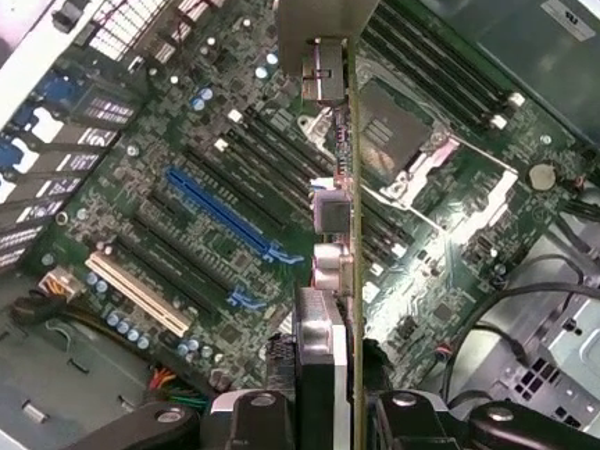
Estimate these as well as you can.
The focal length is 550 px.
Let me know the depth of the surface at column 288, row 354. I'd estimate 5.6 in.
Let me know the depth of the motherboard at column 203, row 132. I'd estimate 15.2 in.
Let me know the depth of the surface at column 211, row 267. I'd estimate 15.5 in.
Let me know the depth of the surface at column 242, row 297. I'd estimate 15.3 in.
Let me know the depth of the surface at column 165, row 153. I'd estimate 15.3 in.
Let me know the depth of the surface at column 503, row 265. I'd estimate 15.9 in.
